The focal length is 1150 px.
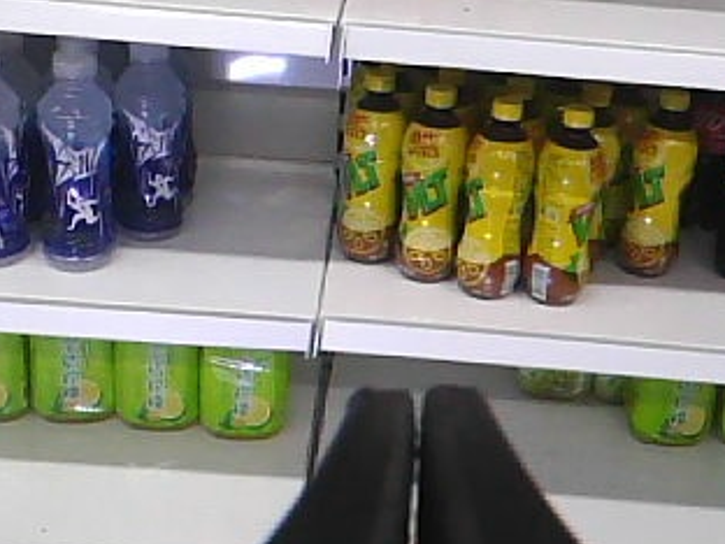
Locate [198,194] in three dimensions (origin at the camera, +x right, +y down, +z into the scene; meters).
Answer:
(-0.188, -0.090, 1.330)

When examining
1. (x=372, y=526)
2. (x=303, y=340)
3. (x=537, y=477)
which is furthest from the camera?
(x=537, y=477)

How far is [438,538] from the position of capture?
9.5 cm

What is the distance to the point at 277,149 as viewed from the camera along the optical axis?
141.2 cm

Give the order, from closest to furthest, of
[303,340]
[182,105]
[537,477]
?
[303,340] < [182,105] < [537,477]

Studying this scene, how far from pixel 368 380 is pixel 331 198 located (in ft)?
0.824

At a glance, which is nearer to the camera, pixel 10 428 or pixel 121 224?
pixel 121 224

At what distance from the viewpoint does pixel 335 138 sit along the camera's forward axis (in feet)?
4.596

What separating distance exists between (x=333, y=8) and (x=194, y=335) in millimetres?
343

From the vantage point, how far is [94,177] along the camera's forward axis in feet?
3.709

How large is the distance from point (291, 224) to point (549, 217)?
1.021 feet

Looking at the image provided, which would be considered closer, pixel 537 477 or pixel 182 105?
pixel 182 105

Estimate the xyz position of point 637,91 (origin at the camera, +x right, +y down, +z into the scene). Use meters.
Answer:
(0.282, -0.184, 1.160)

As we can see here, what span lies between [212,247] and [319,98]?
26.1 centimetres

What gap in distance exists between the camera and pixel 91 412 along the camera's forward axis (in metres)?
1.359

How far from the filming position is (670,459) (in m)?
1.355

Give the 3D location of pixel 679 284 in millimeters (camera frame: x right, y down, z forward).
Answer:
(333, 14, 1203)

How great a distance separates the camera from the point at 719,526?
1263 mm

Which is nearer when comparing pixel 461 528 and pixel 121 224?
pixel 461 528

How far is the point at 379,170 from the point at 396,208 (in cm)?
5.2

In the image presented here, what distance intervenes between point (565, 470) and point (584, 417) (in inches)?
4.25

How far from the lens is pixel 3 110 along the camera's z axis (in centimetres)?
109.8

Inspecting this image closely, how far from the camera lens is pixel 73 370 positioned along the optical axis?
131.8cm
